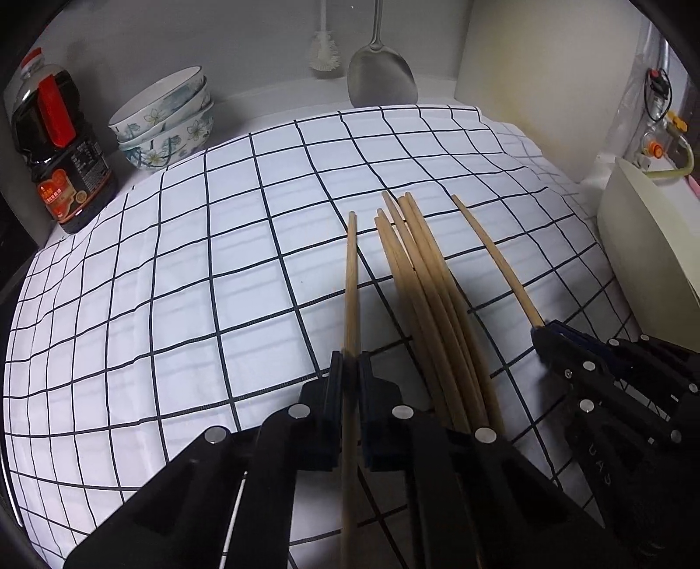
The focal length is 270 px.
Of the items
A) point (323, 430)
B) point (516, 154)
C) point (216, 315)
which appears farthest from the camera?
point (516, 154)

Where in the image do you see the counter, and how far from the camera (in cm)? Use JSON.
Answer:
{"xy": [280, 94], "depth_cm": 28.6}

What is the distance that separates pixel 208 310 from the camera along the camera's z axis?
0.14 meters

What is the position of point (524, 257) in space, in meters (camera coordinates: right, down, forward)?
(0.132, -0.026, 0.171)

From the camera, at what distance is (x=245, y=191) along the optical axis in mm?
198

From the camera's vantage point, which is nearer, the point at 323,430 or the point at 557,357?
the point at 323,430

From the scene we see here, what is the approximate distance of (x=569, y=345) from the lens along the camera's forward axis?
0.10m

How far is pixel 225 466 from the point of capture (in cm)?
5.6

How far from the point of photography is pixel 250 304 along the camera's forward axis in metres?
0.15

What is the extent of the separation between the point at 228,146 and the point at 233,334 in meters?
0.19

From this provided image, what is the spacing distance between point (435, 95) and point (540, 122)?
0.19m

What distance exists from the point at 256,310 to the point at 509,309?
0.15 m

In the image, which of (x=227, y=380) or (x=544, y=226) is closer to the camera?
(x=227, y=380)

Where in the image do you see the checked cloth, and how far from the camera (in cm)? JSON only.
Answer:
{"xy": [175, 285], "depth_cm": 15.1}

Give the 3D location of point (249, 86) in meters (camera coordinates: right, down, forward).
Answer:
(-0.134, -0.275, 0.261)

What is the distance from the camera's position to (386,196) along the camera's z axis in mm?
194

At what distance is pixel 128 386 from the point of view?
0.11 meters

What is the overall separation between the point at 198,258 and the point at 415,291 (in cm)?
14.4

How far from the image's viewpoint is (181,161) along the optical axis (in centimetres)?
20.7
